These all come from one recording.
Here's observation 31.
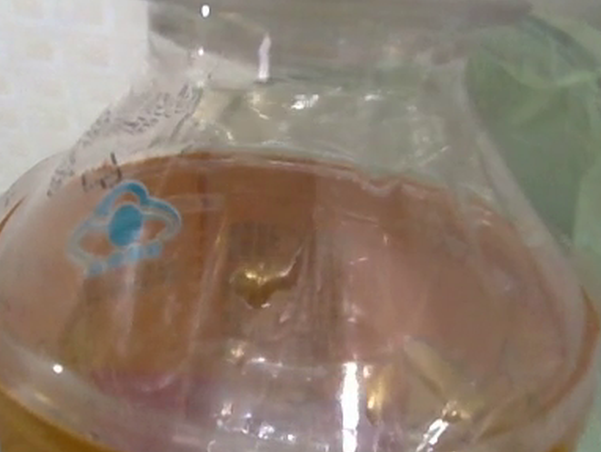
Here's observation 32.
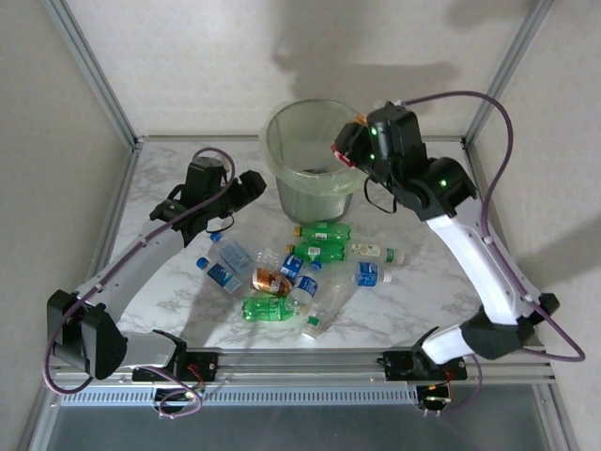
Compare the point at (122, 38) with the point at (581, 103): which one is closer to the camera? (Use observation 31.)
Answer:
point at (581, 103)
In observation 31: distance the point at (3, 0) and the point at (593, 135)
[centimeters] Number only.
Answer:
45.1
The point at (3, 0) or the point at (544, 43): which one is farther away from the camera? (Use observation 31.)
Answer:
point at (3, 0)
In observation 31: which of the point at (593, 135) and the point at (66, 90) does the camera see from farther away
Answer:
point at (66, 90)
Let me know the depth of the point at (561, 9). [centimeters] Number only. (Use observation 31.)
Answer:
55.9
